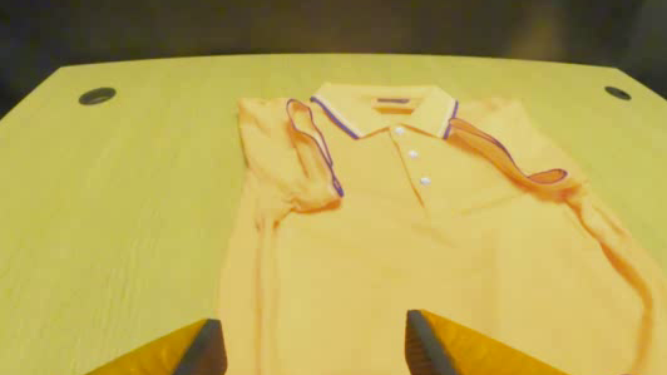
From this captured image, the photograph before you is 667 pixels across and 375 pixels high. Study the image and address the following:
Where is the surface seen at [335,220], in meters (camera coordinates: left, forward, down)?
(-0.002, 0.315, 0.029)

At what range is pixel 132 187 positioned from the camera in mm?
332

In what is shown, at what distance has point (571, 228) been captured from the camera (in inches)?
12.01

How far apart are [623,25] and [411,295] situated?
0.80 m

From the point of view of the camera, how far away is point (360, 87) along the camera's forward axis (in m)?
0.50

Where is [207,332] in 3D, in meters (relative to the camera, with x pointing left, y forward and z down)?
(0.045, 0.133, 0.061)

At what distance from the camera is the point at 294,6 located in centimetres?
58.4

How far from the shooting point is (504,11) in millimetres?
603

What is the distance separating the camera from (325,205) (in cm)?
32.5

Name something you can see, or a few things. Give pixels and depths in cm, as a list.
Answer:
- shirt (411,251): 29.0 cm
- collar (386,112): 45.8 cm
- table (48,225): 28.2 cm

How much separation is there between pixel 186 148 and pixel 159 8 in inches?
14.29

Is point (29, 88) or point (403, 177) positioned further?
point (29, 88)

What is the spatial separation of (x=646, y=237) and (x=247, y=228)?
1.201 ft

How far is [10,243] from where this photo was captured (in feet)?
0.84

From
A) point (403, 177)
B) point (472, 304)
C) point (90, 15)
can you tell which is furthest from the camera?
point (90, 15)

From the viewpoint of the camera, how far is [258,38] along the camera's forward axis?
61.8 centimetres

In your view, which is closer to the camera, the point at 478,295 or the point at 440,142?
the point at 478,295

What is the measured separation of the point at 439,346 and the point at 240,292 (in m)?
0.16
